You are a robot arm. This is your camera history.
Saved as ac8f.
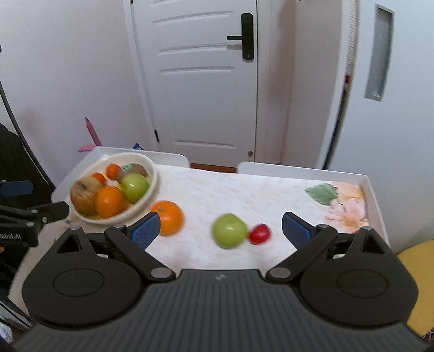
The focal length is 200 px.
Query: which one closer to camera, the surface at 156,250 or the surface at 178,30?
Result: surface at 156,250
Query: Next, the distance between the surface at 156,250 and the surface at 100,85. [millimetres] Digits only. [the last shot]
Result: 1050
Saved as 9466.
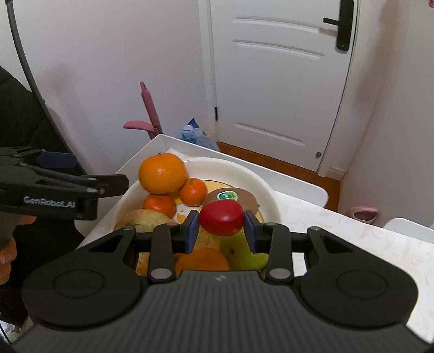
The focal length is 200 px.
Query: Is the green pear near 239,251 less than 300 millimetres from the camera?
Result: Yes
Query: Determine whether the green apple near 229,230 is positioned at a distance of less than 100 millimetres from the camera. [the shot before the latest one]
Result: No
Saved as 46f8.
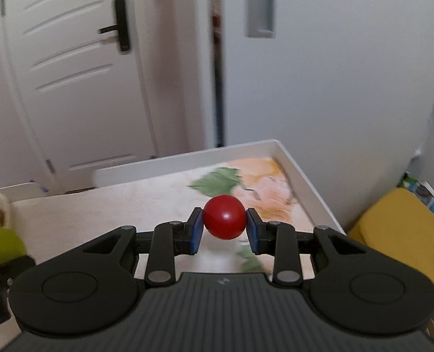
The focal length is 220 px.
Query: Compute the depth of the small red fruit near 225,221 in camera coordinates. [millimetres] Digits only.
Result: 129
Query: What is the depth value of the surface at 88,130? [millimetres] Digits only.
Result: 1095
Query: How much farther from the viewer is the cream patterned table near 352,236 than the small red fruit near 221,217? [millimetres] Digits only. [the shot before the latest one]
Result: 86
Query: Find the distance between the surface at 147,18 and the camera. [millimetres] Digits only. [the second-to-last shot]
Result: 649
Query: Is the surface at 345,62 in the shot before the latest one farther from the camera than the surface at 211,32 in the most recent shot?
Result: Yes
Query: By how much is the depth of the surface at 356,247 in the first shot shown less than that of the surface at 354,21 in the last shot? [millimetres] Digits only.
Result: 204
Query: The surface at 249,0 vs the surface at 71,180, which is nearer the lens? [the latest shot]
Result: surface at 249,0
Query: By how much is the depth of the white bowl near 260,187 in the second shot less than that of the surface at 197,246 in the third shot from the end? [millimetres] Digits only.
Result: 53
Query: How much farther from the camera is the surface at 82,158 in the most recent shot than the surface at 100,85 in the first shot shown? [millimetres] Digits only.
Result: 267
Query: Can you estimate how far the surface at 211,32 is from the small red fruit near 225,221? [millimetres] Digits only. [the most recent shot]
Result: 262
